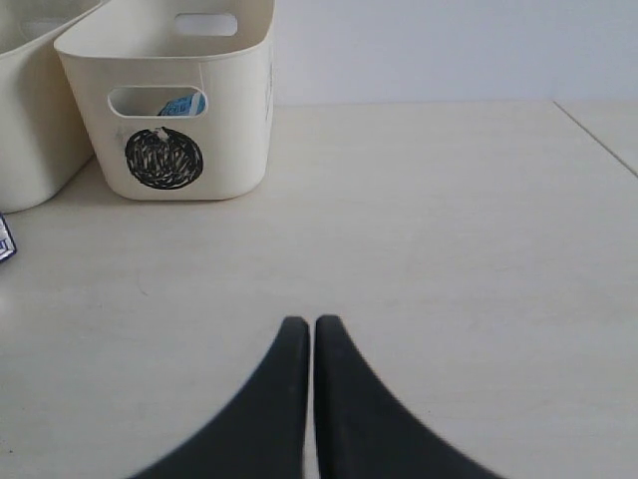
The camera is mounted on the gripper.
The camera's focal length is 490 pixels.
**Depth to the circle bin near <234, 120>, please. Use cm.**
~42.8cm.

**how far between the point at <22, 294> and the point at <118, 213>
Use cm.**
~11.4cm.

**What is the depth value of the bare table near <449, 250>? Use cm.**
~41.5cm.

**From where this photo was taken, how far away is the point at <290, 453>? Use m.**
~0.064m.

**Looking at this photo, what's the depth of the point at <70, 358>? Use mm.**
~329mm.

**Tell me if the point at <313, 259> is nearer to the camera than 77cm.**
Yep.

